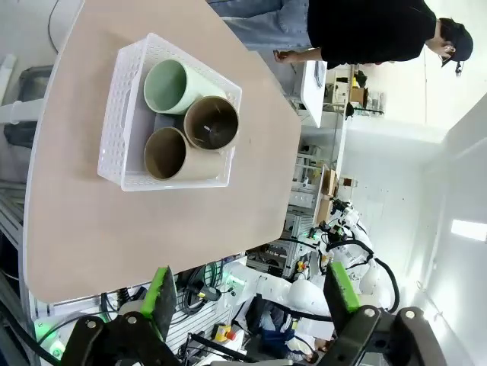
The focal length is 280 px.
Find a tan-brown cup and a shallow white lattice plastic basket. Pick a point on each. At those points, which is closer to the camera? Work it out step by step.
Tan-brown cup: pixel (210, 125), depth ≈ 46.6 cm
Shallow white lattice plastic basket: pixel (129, 122), depth ≈ 32.7 cm
Compare the depths: 32.7 < 46.6
Closer to the camera: shallow white lattice plastic basket
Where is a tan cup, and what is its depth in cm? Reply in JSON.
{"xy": [170, 158], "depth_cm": 46.0}
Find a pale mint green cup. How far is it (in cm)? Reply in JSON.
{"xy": [173, 85], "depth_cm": 42.5}
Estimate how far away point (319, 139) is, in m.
4.652
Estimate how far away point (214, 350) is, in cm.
106.7
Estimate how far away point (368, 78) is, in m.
4.158
